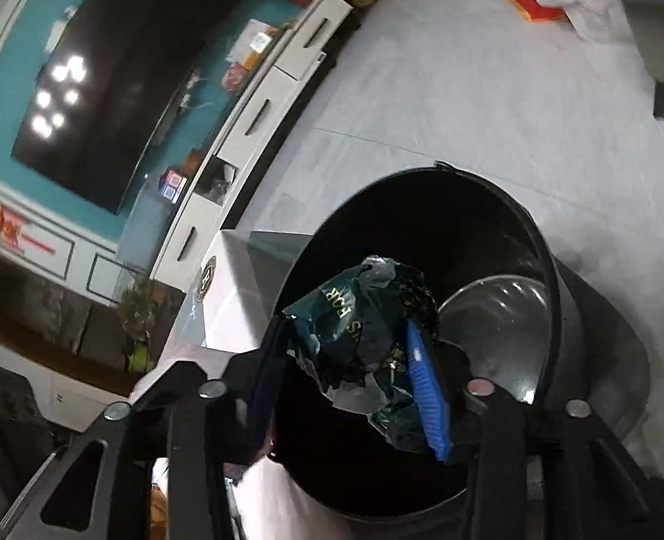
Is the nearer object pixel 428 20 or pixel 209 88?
pixel 428 20

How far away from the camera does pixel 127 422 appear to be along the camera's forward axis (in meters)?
0.066

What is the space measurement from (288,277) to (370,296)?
0.564ft

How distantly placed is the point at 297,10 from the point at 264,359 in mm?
2325

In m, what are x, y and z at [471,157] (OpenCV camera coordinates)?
(0.332, -0.263, 0.726)

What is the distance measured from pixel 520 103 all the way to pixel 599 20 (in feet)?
0.999

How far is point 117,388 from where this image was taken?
2541 mm

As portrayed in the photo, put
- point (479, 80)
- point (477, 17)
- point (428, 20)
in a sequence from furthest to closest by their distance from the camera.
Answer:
point (428, 20)
point (477, 17)
point (479, 80)

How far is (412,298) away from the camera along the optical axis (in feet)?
0.422

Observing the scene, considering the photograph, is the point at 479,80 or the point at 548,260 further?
the point at 479,80

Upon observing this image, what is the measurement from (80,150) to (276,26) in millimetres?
1460

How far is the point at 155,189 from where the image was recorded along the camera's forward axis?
1.737m

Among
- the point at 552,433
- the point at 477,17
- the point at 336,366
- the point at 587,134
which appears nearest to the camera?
the point at 552,433

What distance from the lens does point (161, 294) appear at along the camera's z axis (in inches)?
79.41

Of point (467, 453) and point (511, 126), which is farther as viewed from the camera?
point (511, 126)

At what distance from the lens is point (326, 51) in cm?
172.7

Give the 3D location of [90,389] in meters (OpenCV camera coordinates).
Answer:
(-2.158, 1.118, 2.318)

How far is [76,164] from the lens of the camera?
5.211 ft

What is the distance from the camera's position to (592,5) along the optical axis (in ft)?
1.214

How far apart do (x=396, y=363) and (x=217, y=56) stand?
2.163 metres

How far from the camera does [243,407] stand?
0.079 metres

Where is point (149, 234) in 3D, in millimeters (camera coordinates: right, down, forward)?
(-1103, -193, 1826)

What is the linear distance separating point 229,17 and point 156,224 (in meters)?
1.342
